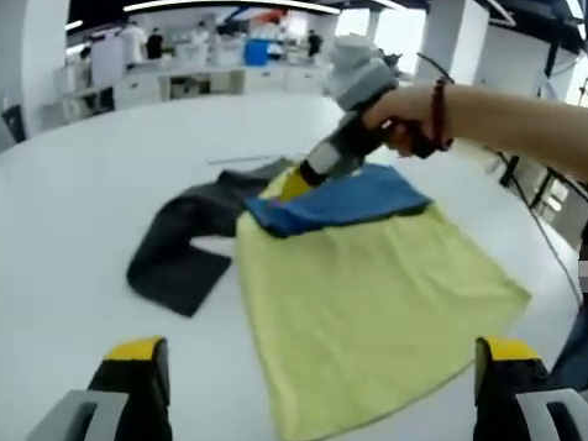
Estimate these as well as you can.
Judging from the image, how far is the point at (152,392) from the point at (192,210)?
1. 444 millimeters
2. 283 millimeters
2
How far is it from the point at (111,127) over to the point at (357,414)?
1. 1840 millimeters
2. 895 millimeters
2
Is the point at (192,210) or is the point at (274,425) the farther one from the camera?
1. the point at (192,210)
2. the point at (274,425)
1
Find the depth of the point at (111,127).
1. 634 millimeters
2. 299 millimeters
1
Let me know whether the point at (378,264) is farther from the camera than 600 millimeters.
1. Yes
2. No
2
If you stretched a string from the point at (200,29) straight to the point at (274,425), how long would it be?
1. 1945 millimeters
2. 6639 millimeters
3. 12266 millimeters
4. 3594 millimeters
2
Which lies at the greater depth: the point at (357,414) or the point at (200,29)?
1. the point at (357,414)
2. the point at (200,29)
2
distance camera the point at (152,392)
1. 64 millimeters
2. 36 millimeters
1
